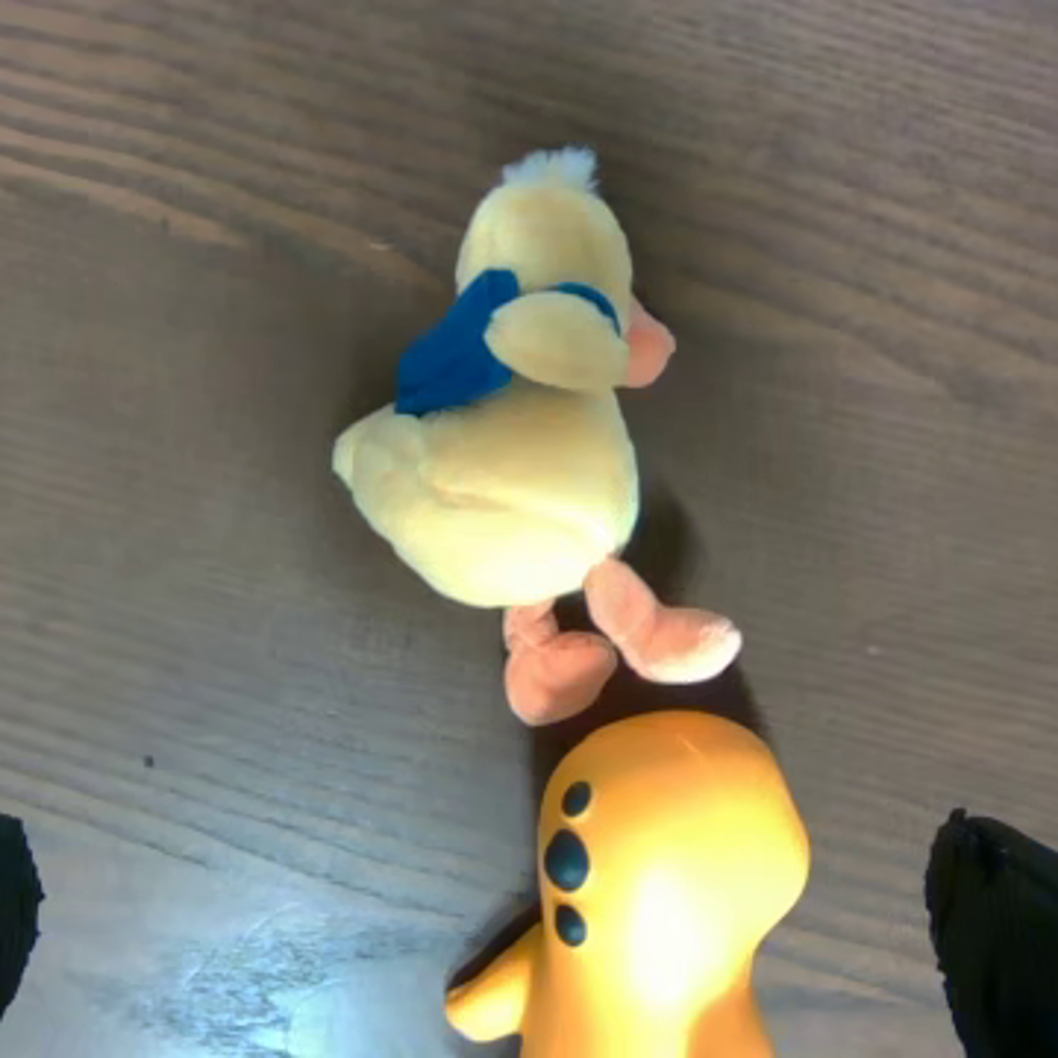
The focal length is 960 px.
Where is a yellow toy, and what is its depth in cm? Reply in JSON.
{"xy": [486, 468], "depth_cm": 22.2}
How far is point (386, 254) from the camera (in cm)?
29.4
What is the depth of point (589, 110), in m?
0.304
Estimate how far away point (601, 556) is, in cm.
23.7
